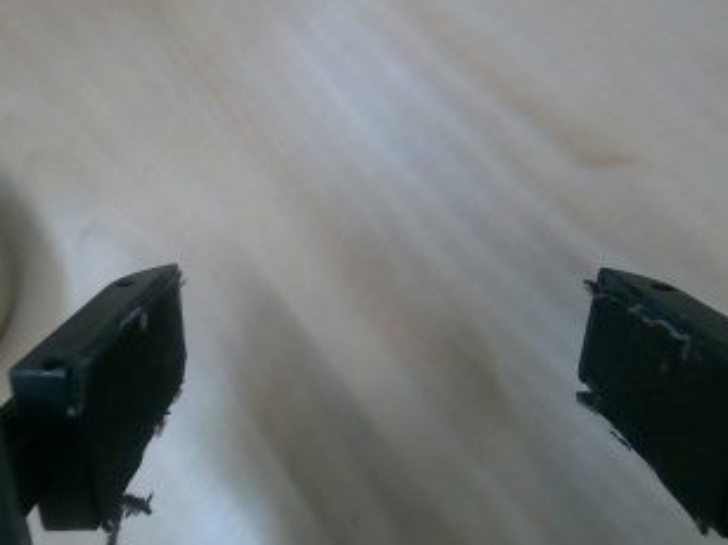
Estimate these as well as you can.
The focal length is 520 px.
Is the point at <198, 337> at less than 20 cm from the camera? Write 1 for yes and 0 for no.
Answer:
1
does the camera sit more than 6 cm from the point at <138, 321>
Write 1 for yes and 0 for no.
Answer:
1
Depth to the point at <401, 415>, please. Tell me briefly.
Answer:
Approximately 12.4 cm.
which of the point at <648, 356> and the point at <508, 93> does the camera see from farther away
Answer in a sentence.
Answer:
The point at <508, 93> is the farther one.
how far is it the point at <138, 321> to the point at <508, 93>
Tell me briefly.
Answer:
Approximately 12.0 cm.
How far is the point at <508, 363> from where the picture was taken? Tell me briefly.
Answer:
Roughly 12.8 cm from the viewpoint.
